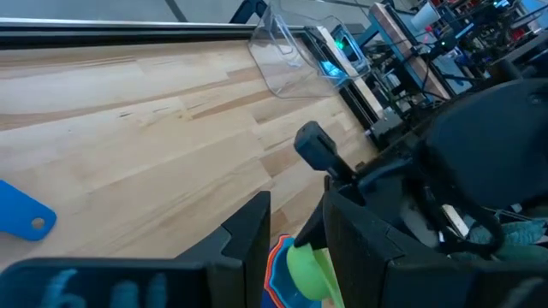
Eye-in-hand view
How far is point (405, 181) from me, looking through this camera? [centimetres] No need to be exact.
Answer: 22
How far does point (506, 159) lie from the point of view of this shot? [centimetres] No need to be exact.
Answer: 14
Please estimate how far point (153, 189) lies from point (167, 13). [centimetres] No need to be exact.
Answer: 183
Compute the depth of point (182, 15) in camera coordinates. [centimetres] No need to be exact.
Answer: 186
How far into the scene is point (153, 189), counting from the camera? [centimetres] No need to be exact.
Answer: 33
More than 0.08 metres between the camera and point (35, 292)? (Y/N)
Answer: N.
